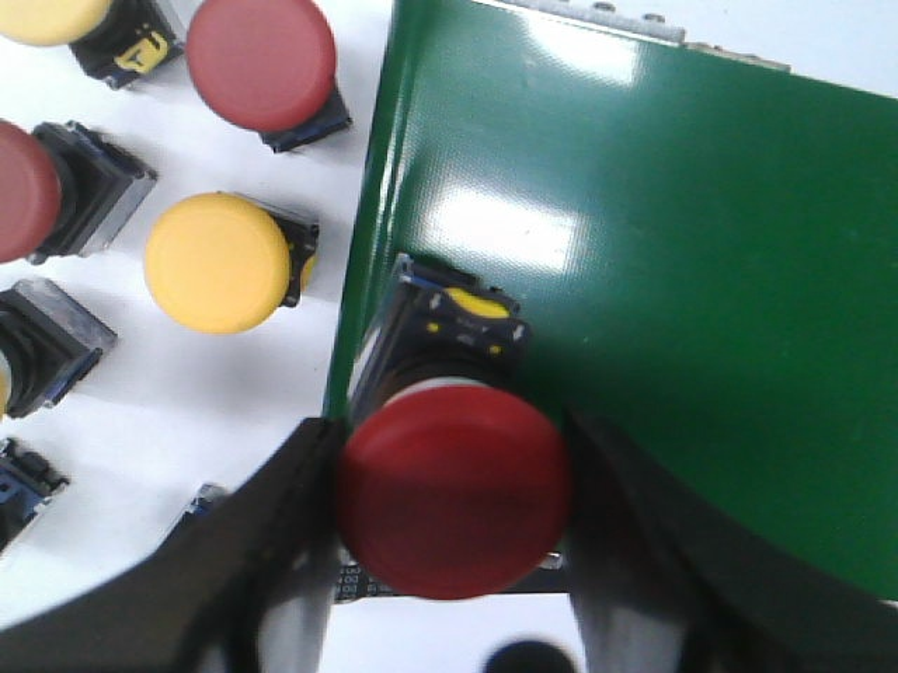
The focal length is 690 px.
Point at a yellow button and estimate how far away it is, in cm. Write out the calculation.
Position in the image: (216, 251)
Edges: (146, 263), (289, 263)
Size in the image = 289 - 146 = 143 px
True size ~ 3.8 cm
Depth = focal length * true size / size in the image = 690 * 3.8 / 143 = 18.3 cm
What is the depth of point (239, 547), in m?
0.077
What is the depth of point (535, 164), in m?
0.192
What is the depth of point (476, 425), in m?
0.107
